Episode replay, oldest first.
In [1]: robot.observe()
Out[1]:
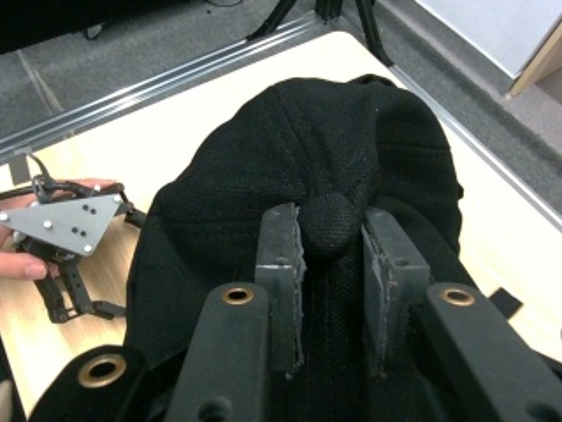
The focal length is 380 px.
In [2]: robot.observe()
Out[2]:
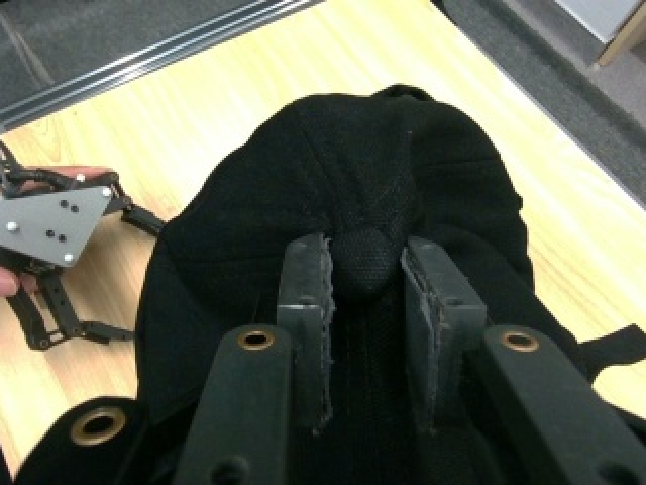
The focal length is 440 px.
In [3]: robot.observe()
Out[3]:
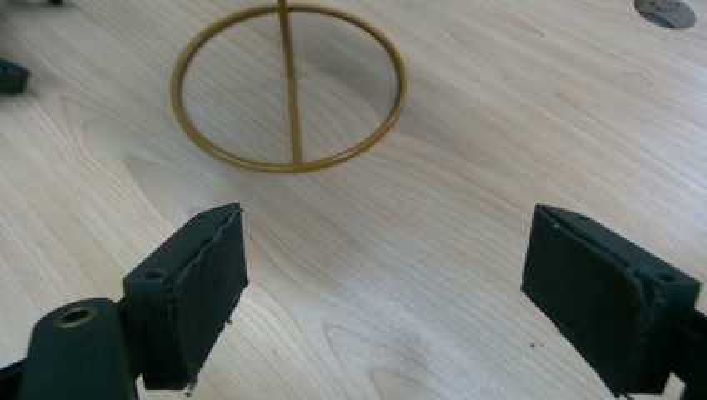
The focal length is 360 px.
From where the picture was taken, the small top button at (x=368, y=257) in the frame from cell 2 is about 4 inches away.
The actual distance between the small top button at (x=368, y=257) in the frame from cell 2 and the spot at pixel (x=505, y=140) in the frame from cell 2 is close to 17 inches.
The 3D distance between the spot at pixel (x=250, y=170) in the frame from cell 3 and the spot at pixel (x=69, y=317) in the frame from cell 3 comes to 6 inches.
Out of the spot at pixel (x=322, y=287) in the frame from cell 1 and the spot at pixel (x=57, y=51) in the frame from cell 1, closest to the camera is the spot at pixel (x=322, y=287) in the frame from cell 1.
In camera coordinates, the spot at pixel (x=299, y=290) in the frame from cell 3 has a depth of 7 inches.
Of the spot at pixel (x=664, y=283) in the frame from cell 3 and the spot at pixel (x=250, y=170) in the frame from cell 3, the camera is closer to the spot at pixel (x=664, y=283) in the frame from cell 3.
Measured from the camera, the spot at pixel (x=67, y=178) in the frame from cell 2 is 12 inches away.
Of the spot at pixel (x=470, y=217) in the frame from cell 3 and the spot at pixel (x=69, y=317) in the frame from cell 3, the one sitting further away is the spot at pixel (x=470, y=217) in the frame from cell 3.
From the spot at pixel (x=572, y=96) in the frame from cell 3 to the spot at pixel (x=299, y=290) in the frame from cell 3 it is 9 inches.
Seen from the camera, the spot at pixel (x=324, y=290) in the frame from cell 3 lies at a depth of 7 inches.
